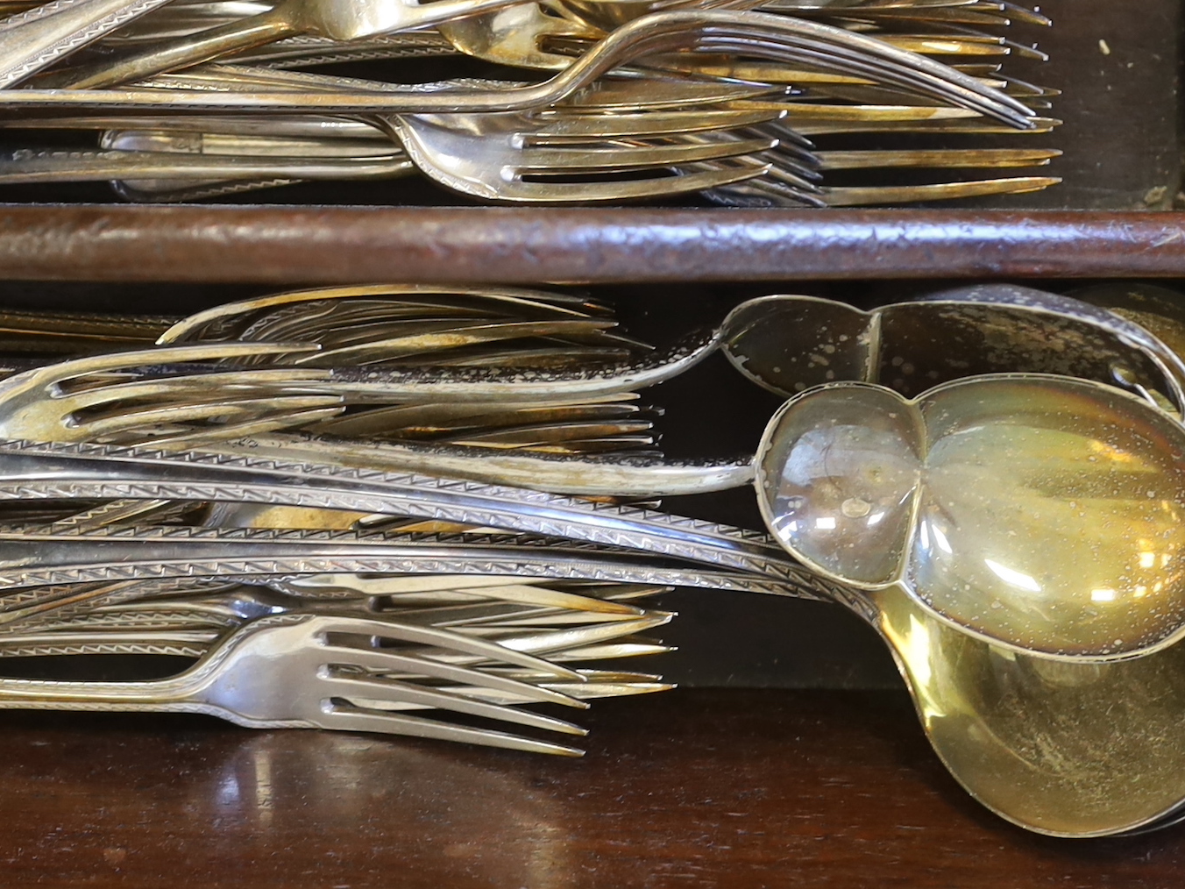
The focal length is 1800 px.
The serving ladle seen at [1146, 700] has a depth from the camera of 31.0 cm.
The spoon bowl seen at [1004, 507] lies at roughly 31.0 cm from the camera.
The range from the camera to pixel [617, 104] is 31.0 cm.
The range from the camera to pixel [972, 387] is 31.5 cm.
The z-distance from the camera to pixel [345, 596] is 32.3 cm.
